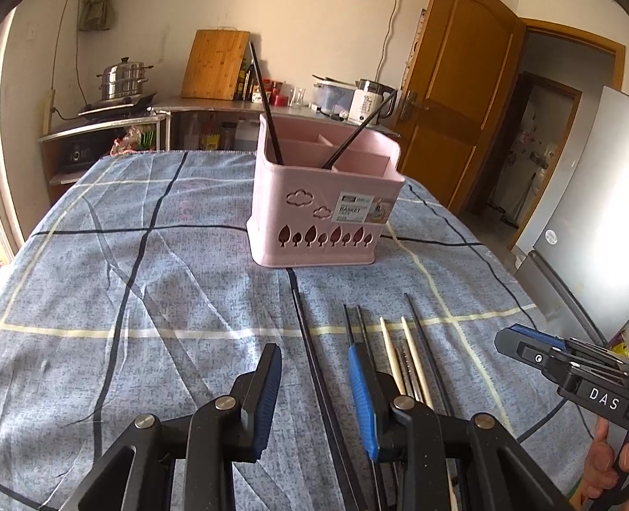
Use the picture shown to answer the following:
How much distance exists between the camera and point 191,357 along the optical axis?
17.8 cm

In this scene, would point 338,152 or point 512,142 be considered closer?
point 338,152

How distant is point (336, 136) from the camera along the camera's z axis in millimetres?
307

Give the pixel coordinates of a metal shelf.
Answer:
(214, 102)

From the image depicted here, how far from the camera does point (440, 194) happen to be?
5.598ft

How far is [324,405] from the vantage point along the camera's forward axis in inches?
6.82

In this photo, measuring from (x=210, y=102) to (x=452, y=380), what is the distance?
4.754ft

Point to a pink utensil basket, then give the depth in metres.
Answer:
(324,211), 0.265 metres

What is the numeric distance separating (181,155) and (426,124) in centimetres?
137.3

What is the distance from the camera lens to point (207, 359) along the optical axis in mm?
182

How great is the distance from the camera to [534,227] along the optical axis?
6.895ft

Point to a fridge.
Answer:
(608, 182)

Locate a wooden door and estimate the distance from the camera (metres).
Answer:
(448,102), 1.276 metres

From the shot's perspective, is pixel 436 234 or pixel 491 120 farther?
pixel 491 120

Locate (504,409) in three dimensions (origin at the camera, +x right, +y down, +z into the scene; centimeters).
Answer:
(18.6, 14.4, 18.4)

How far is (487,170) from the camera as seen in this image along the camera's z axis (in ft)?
8.647

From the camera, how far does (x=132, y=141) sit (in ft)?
3.263

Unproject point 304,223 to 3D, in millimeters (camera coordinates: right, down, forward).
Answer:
(-10, -32, 268)

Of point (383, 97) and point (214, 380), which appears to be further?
point (383, 97)

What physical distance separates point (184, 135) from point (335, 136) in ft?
4.412

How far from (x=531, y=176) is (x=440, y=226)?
388.9 cm
